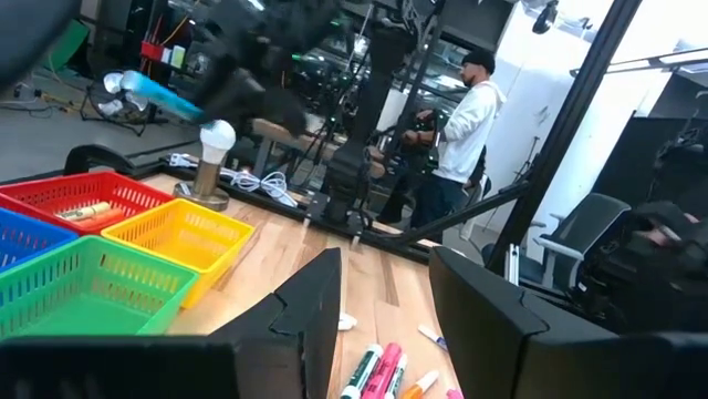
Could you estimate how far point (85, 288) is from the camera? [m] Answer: The depth is 0.340 meters.
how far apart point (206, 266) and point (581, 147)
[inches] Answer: Around 152.1 inches.
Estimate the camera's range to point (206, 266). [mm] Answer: Point (206, 266) sits about 470 millimeters away.
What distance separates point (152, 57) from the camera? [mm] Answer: Roughly 3845 millimeters from the viewpoint.
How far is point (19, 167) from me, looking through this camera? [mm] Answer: Point (19, 167) sits about 2325 millimeters away.
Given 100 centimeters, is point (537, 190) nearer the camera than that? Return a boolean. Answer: True
